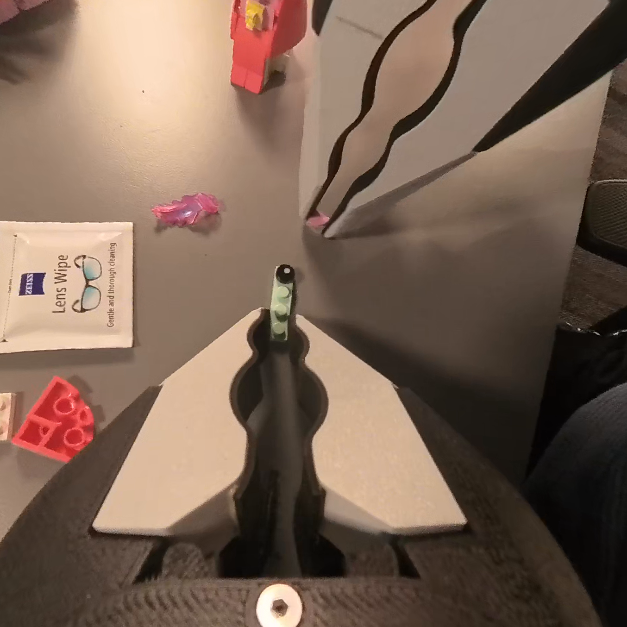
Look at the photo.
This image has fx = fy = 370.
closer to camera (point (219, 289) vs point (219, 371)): Point (219, 371).
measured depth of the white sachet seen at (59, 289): 14 cm.
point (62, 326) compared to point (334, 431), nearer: Point (334, 431).
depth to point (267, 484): 13 cm.
